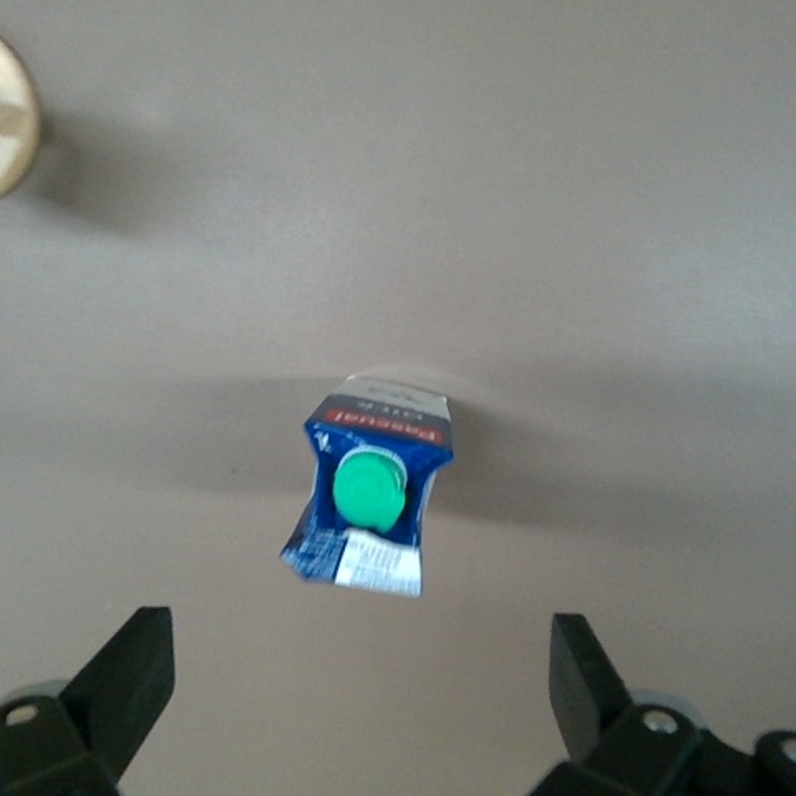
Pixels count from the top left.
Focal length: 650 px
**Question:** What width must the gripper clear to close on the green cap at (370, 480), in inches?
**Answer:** 1.3

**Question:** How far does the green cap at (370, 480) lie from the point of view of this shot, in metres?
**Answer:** 0.286

